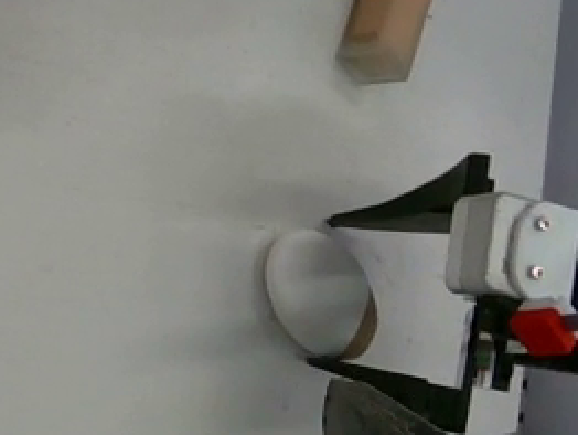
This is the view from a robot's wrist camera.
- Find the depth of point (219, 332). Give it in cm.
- ~46.1 cm
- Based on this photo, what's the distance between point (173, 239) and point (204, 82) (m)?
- ~0.080 m
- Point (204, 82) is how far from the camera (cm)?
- ~44.2 cm
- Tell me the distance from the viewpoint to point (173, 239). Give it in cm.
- ~43.0 cm
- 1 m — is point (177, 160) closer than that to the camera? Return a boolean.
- true
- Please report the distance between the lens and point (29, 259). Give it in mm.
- ~364 mm
